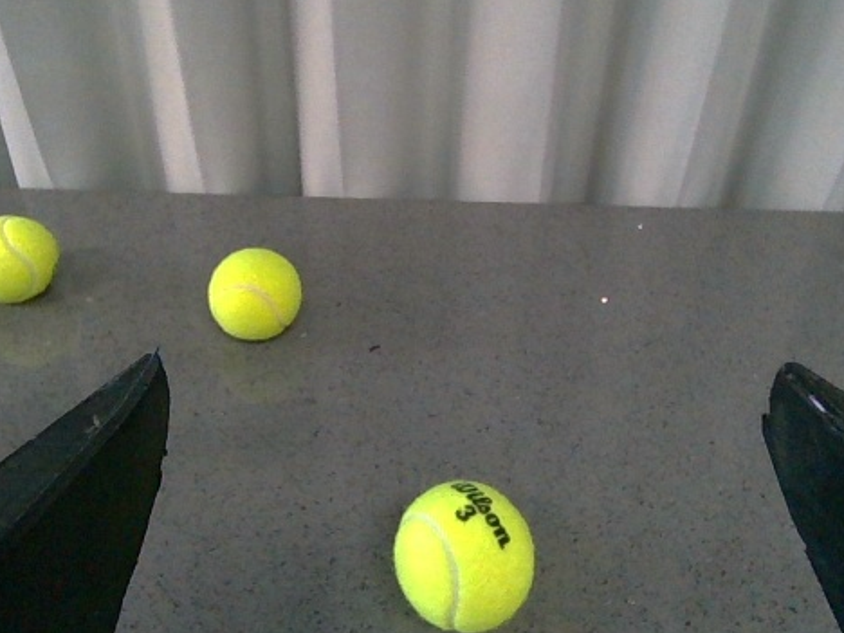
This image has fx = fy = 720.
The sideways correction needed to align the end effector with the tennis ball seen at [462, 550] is 0.8 inches right.
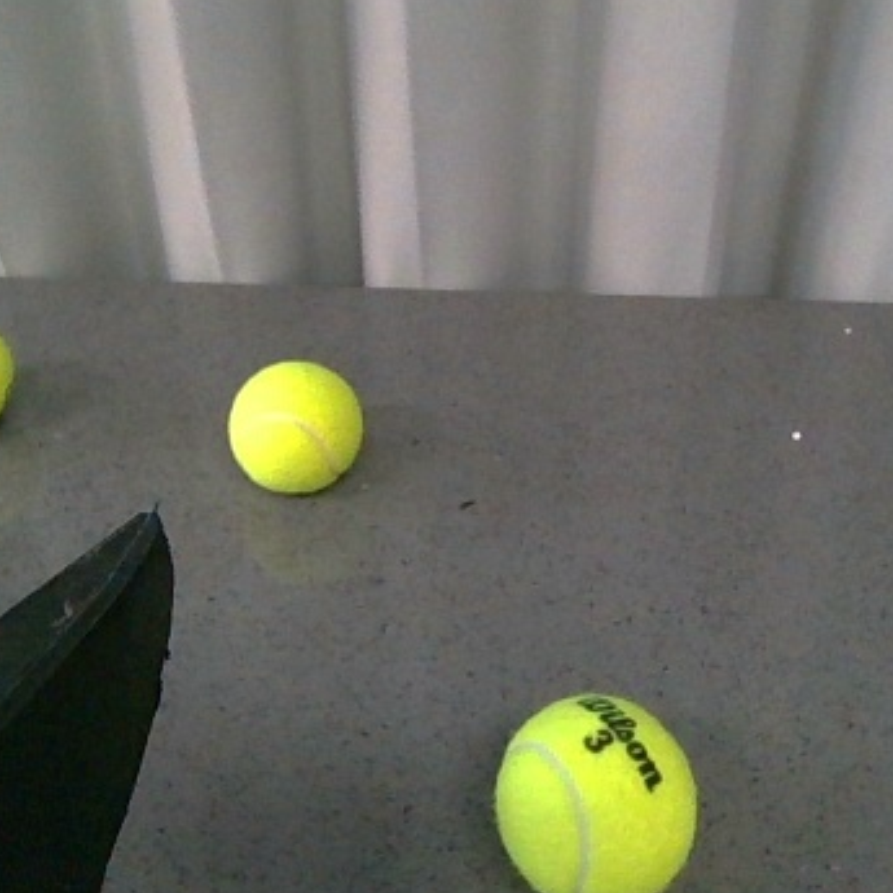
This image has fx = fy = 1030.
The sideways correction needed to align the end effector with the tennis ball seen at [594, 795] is 0.8 inches right.
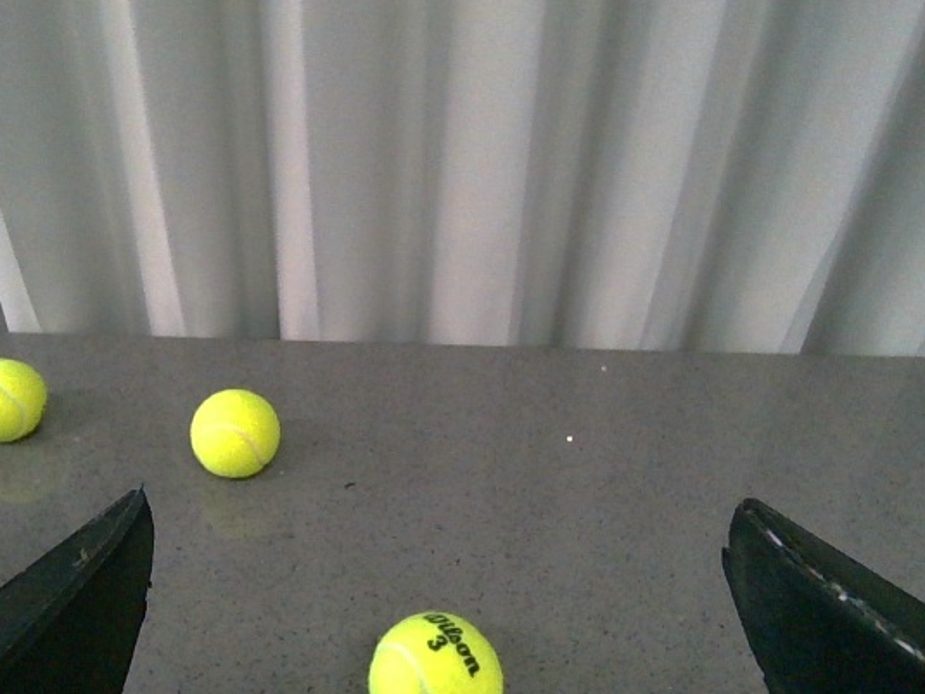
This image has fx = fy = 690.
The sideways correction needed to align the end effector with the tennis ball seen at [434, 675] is 0.8 inches right.
